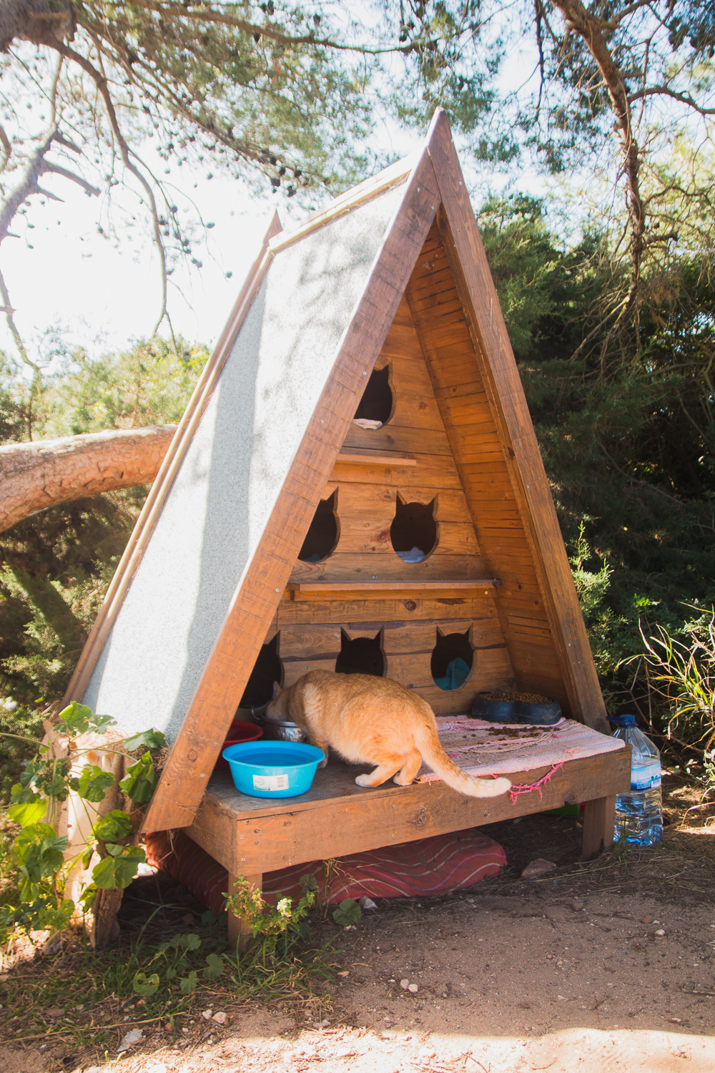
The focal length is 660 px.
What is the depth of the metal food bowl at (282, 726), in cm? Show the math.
Edges: (252, 719), (307, 737)
Real span ~ 24.5 cm
Span in the image = sqrt((307 - 252)**2 + (737 - 719)**2) = 58 px
Distance = focal length * real span / span in the image = 660 * 24.5 / 58 = 278.8 cm
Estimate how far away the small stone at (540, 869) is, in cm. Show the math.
Edges: (520, 877), (556, 865)
Real span ~ 18.7 cm
Span in the image = sqrt((556 - 520)**2 + (877 - 865)**2) = 38 px
Distance = focal length * real span / span in the image = 660 * 18.7 / 38 = 324.8 cm
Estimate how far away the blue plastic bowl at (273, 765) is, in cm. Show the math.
Edges: (222, 756), (324, 756)
Real span ~ 36.1 cm
Span in the image = 324 - 222 = 102 px
Distance = focal length * real span / span in the image = 660 * 36.1 / 102 = 233.6 cm
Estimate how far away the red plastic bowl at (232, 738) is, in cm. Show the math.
Edges: (243, 720), (224, 769)
Real span ~ 23.6 cm
Span in the image = sqrt((243 - 224)**2 + (769 - 720)**2) = 53 px
Distance = focal length * real span / span in the image = 660 * 23.6 / 53 = 293.9 cm
